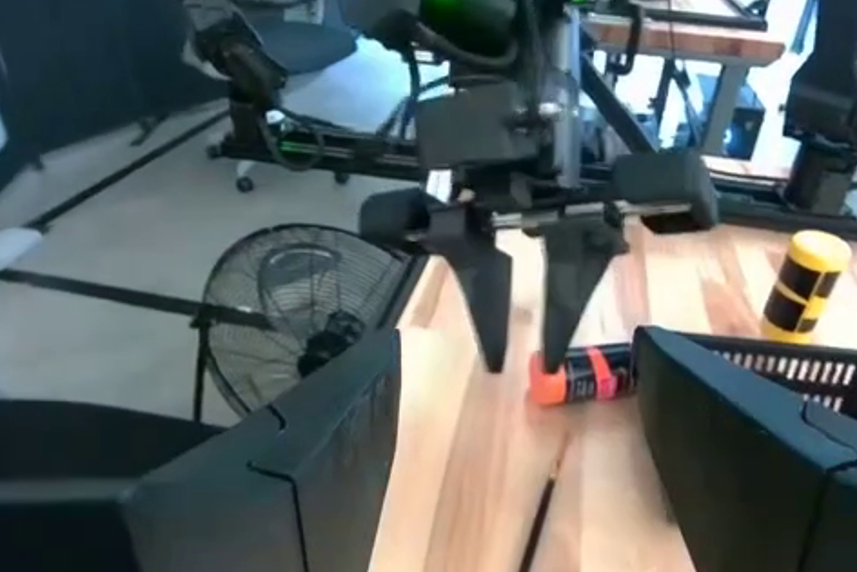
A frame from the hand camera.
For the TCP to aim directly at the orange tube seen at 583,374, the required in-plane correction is 5.5 cm right and 13.6 cm down.
